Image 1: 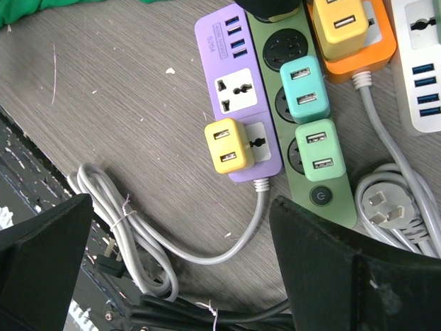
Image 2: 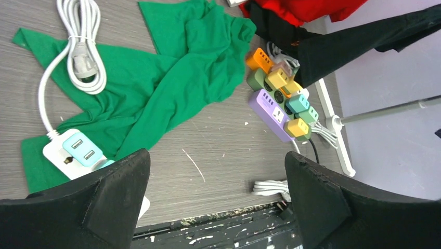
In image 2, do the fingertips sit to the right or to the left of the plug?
right
